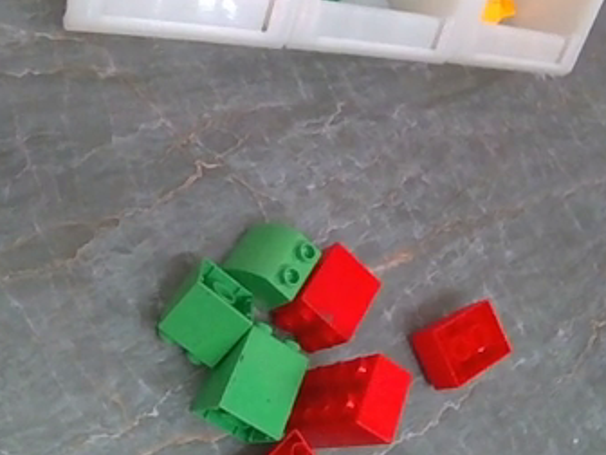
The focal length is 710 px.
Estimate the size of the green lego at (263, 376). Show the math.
True span ≈ 5.0 cm
Opposite edges: (228, 432), (286, 341)
Span in pixels = √((286 - 228)² + (432 - 341)²) = 108 px
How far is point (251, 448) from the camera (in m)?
0.32
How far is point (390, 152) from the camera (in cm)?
43.6
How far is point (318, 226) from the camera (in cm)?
38.9
